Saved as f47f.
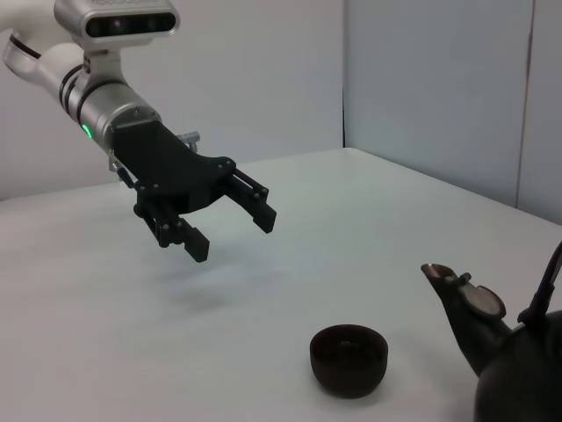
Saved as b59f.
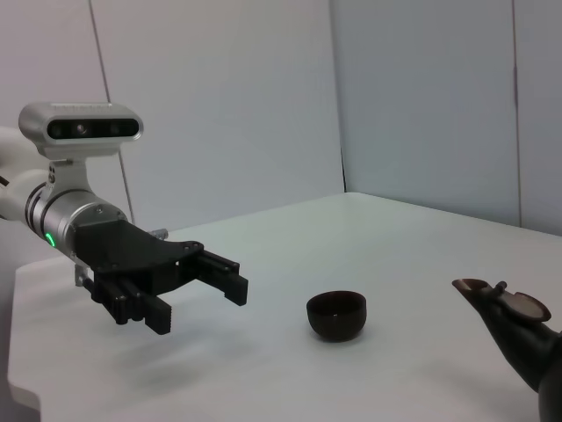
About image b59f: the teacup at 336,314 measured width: 0.05 meters.
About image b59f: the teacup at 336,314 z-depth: 0.47 meters.
